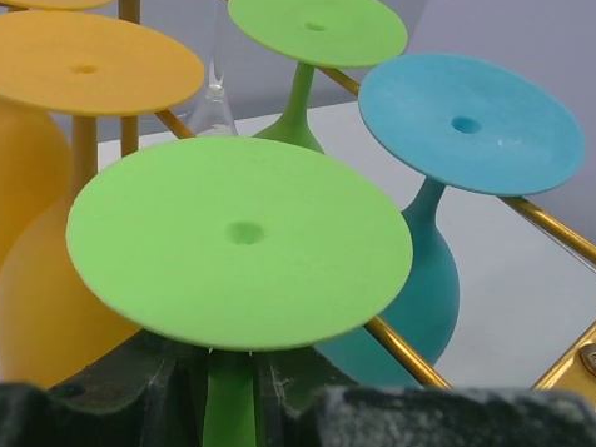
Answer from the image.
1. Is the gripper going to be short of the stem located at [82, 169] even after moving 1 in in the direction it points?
yes
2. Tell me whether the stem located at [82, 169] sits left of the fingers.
yes
